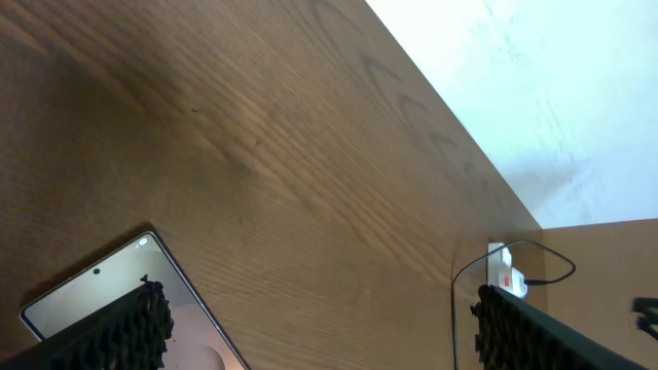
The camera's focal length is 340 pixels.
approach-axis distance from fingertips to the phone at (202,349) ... 10 centimeters
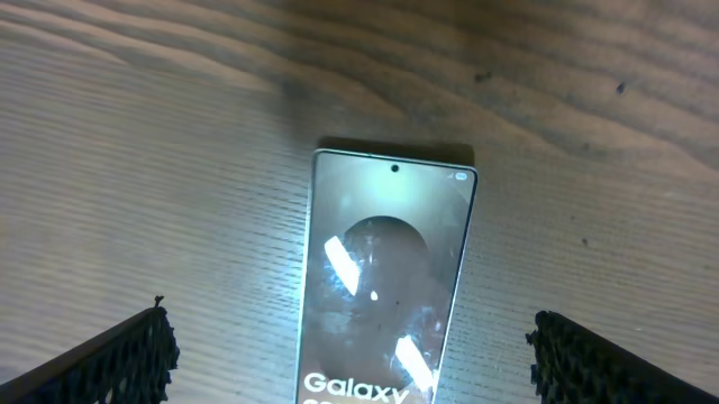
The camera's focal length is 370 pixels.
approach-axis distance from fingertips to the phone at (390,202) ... 9 centimeters
